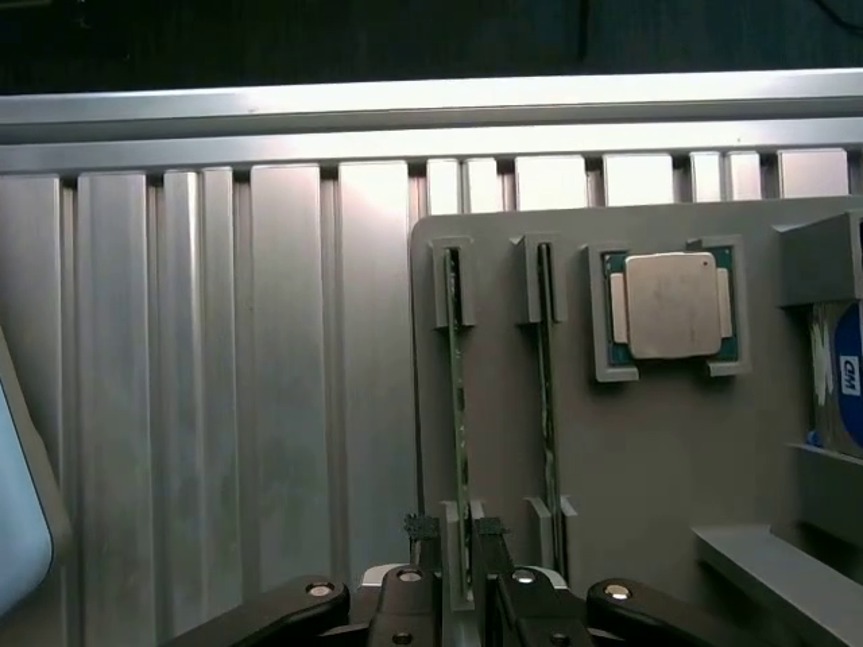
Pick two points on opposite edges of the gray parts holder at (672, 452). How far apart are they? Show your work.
Actual size ≈ 17.0 cm
Edge pixels: (420, 421), (810, 404)
Apparent size = √((810 - 420)² + (421 - 404)²) = 390 px
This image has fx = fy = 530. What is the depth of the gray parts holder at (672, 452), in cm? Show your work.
Distance from the camera = focal length × actual size / apparent size = 530 × 17.0 / 390 = 23.1 cm
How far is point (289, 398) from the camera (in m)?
0.236
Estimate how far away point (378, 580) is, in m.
0.109
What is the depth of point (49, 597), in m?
0.234
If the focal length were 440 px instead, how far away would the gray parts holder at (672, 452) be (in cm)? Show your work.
Distance from the camera = focal length × actual size / apparent size = 440 × 17.0 / 390 = 19.2 cm
